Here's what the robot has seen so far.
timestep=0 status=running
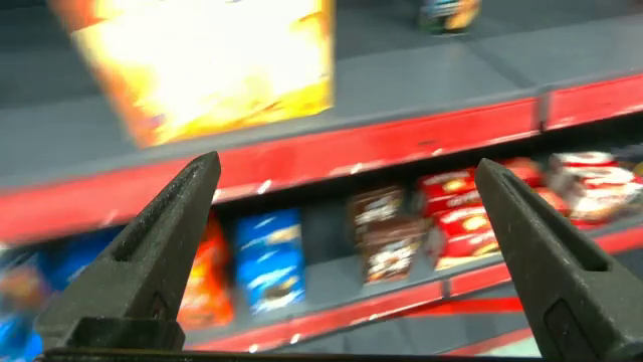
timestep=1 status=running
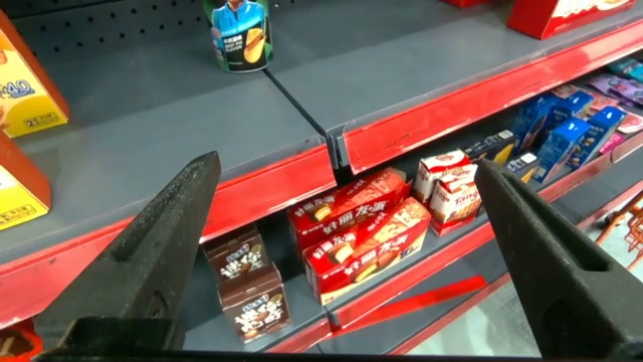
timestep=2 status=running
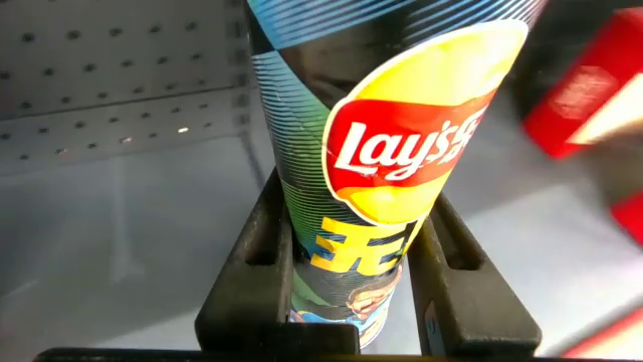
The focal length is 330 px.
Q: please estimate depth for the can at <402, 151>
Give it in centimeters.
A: 5.8 centimetres
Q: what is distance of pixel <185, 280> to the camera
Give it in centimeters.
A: 25.1 centimetres
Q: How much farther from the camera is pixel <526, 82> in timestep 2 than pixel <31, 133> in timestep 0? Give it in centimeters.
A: 13.6 centimetres
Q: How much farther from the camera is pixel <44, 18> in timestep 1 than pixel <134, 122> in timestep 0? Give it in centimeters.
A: 9.2 centimetres
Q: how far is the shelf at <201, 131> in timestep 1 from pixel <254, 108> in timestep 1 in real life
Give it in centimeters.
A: 5.8 centimetres
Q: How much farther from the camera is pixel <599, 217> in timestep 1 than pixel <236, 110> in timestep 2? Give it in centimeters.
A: 82.0 centimetres
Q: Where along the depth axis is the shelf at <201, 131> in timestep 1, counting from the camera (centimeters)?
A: 31.3 centimetres
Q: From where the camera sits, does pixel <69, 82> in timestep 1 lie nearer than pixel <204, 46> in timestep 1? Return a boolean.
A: True
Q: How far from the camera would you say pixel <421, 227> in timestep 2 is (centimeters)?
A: 9.4 centimetres
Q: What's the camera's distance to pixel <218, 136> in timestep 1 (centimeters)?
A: 30.6 centimetres
